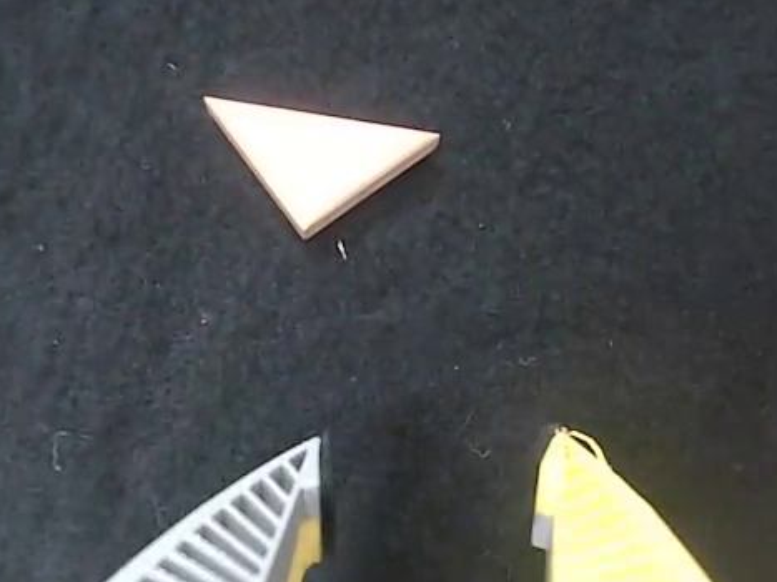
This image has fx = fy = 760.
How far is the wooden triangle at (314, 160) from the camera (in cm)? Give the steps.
True size: about 2.7 cm
Edges: (302, 238), (322, 115)
Size in the image = sqrt((322 - 302)^2 + (238 - 115)^2) = 125 px
Depth = focal length * true size / size in the image = 760 * 2.7 / 125 = 16.4 cm
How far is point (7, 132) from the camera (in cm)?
16.4
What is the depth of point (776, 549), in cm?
15.3
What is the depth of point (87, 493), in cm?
15.2
